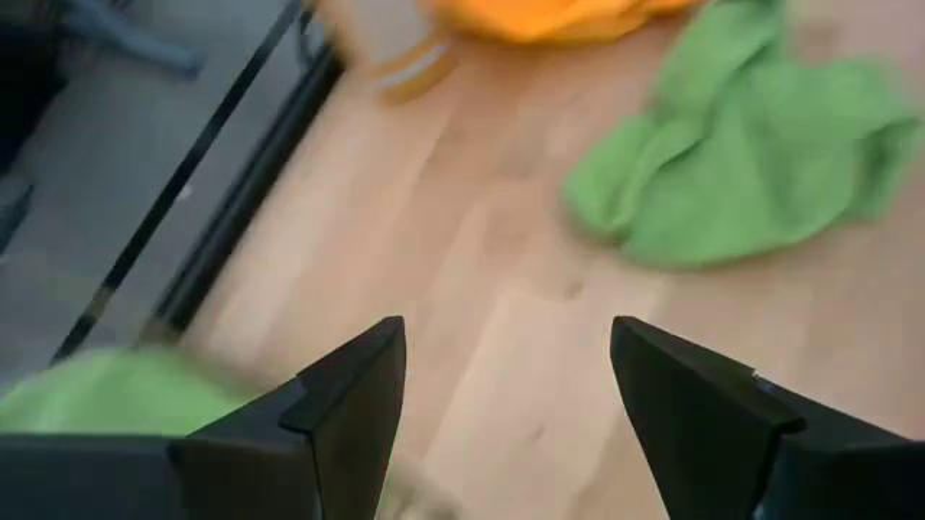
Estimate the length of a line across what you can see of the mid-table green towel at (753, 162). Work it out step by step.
True size ~ 13.5 cm
Endpoints: (656, 85), (830, 224)
Size in the image = sqrt((830 - 656)**2 + (224 - 85)**2) = 223 px
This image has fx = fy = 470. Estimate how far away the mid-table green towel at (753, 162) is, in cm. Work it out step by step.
Depth = focal length * true size / size in the image = 470 * 13.5 / 223 = 28.5 cm
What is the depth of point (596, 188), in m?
0.297
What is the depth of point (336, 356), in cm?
8.5
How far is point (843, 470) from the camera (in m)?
0.048
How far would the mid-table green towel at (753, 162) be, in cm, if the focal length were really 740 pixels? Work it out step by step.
Depth = focal length * true size / size in the image = 740 * 13.5 / 223 = 44.8 cm
